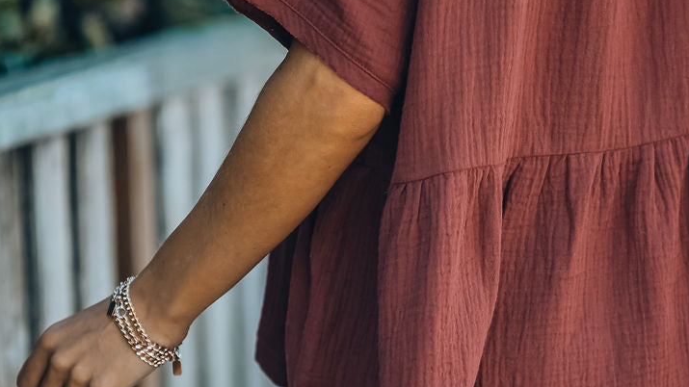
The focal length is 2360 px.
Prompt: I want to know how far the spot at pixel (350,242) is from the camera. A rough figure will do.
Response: 1.7 metres

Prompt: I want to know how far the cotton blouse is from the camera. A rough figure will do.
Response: 1.6 metres

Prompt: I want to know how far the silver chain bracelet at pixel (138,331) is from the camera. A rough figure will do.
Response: 1.7 metres

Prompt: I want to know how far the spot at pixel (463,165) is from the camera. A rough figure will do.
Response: 1.6 metres

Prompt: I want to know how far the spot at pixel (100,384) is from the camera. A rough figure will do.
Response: 1.7 metres

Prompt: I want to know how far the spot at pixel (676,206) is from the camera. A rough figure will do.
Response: 1.6 metres

